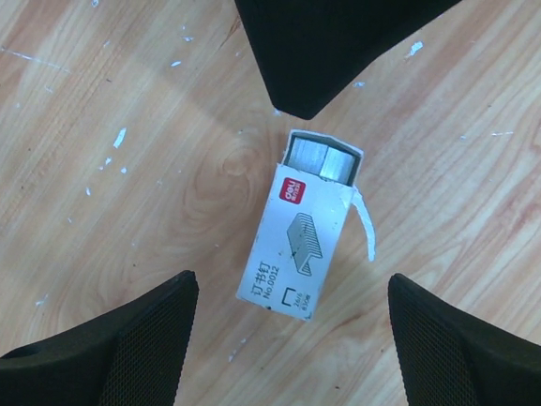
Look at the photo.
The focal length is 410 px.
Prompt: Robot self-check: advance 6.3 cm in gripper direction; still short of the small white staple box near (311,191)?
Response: No

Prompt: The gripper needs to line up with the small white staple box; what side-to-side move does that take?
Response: 0.7 cm right

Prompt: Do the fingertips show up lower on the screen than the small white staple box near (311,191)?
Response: Yes

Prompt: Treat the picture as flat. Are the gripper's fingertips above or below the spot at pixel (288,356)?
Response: Above

